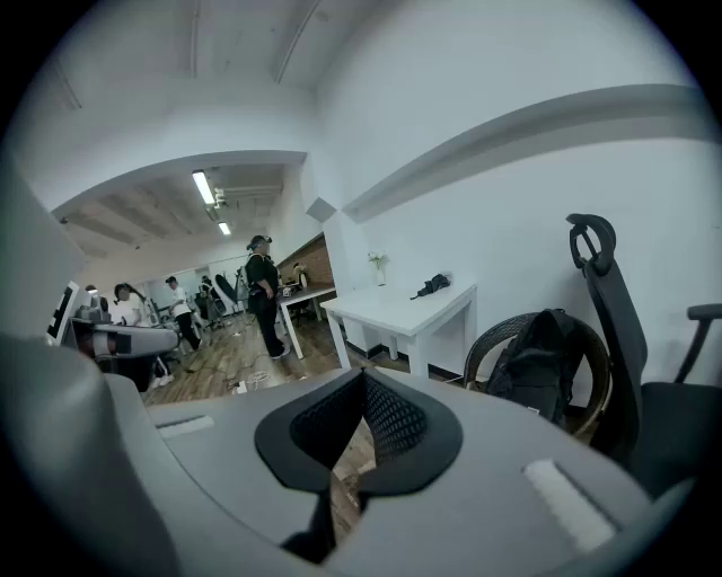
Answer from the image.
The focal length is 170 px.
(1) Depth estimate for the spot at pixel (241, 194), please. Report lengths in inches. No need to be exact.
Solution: About 113in from the camera.
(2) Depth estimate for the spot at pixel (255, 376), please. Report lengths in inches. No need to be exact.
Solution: About 64in from the camera.
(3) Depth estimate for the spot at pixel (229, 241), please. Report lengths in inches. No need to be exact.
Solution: About 196in from the camera.
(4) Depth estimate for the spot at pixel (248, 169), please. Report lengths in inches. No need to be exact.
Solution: About 99in from the camera.
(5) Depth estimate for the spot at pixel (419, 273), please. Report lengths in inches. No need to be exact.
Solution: About 45in from the camera.
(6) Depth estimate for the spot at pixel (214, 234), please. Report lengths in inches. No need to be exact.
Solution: About 185in from the camera.
